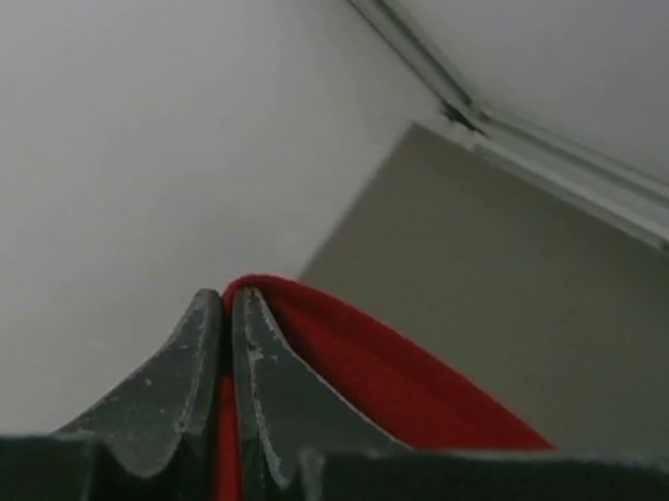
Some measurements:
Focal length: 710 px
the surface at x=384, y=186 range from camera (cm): 80.4
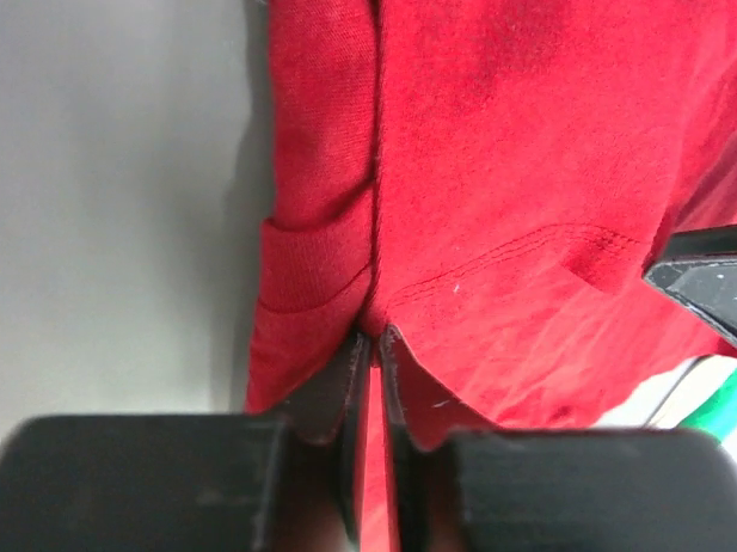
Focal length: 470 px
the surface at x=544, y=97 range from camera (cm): 11.4
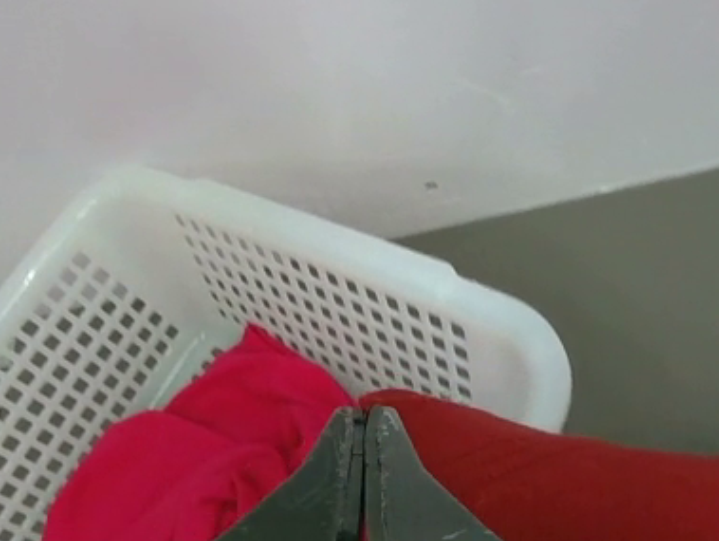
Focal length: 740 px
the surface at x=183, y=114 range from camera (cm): 35.2
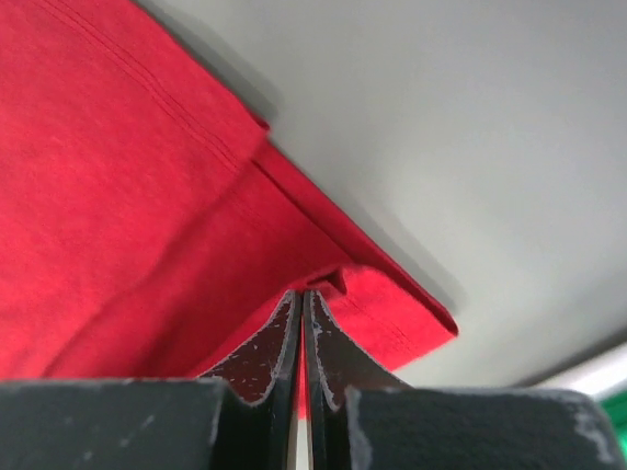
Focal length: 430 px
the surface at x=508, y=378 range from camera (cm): 21.6
